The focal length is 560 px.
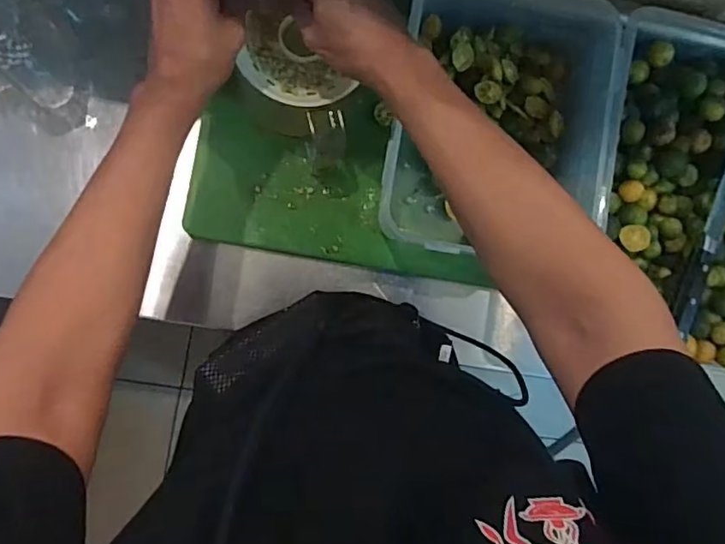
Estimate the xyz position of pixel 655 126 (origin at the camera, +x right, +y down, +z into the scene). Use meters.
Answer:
(0.313, -0.155, 0.596)

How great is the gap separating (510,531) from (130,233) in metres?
0.308

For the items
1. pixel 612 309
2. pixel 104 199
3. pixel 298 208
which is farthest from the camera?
pixel 298 208

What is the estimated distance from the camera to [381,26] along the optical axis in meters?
0.413

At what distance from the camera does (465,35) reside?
622 mm

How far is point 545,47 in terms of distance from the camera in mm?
637

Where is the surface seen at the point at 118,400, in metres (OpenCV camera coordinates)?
(-0.543, 0.286, 1.260)

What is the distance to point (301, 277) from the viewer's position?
62.6 cm

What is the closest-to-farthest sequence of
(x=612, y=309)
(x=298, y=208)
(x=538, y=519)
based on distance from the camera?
1. (x=538, y=519)
2. (x=612, y=309)
3. (x=298, y=208)

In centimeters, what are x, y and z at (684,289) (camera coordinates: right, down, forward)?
(34.4, 1.9, 60.0)

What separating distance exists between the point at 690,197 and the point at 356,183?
15.18 inches

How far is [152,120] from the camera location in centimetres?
41.5

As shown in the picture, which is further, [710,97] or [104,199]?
[710,97]

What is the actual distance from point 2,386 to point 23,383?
1.1cm

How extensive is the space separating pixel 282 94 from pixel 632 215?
39.2 cm

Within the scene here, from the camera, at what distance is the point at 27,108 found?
592 mm

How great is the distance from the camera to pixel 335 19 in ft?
1.384

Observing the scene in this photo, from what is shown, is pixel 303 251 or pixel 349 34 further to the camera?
pixel 303 251

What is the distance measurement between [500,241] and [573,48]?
346mm

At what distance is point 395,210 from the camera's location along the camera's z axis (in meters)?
0.633

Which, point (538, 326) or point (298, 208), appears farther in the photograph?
point (298, 208)

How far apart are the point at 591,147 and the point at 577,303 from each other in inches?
11.13

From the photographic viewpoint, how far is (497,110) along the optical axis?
61.2cm
